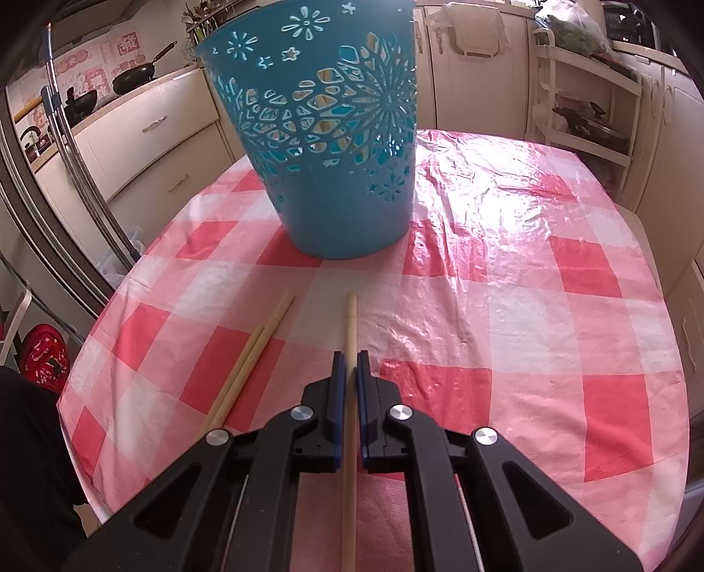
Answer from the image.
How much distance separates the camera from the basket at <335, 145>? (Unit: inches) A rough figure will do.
5 inches

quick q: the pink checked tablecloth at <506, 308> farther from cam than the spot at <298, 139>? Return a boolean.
true

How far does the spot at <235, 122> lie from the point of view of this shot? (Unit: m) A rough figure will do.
0.12 metres

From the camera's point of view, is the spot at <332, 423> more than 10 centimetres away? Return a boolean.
false

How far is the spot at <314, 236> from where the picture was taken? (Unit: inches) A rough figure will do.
7 inches

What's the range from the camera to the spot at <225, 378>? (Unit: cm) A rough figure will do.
14 centimetres

